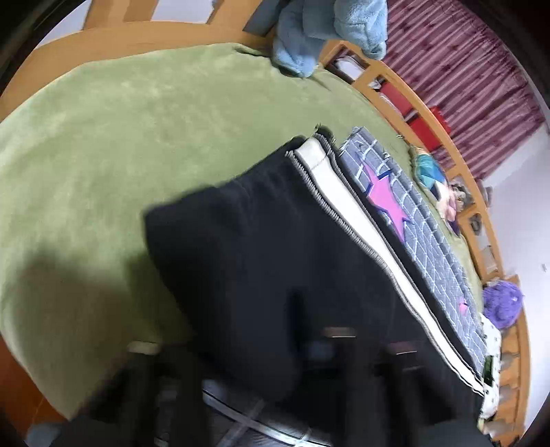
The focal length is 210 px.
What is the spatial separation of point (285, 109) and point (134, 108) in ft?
0.75

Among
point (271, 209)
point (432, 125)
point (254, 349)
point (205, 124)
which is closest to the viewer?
point (254, 349)

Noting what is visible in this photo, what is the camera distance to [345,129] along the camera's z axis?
399 millimetres

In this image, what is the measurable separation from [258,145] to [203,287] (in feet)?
0.53

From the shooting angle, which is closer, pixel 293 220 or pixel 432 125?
pixel 293 220

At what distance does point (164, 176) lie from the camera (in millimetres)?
124

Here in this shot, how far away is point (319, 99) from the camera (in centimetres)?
42.3

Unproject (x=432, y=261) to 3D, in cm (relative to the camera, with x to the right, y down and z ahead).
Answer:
(33.5, 4.7, 35.0)

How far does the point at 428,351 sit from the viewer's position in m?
0.19

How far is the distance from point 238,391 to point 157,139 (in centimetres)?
17.5

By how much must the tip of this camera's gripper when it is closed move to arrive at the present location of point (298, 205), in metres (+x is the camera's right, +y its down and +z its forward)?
(0.020, -0.060, 0.024)

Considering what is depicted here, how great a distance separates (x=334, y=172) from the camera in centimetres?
18.3

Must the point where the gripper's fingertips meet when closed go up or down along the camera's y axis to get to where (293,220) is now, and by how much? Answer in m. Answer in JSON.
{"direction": "up", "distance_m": 0.048}

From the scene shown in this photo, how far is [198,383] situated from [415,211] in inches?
19.64

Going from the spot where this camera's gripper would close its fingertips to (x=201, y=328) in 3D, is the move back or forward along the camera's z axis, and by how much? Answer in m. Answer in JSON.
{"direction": "back", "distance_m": 0.045}

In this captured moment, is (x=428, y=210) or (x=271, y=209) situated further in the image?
(x=428, y=210)

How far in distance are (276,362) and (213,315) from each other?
0.127 feet

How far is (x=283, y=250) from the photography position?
13.5cm

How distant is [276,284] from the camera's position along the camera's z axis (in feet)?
0.40

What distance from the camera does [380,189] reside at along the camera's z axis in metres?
0.33

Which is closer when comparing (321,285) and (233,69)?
(321,285)

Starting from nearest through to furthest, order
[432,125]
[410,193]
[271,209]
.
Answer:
[271,209], [410,193], [432,125]

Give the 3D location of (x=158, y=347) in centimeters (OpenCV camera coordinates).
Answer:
(-4.6, 4.4, 6.8)

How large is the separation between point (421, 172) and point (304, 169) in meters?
0.71

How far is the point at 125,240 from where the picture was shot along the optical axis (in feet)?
0.31

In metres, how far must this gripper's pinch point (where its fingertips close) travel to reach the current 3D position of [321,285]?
0.04

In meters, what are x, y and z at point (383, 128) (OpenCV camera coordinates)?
(0.456, -0.455, 0.698)
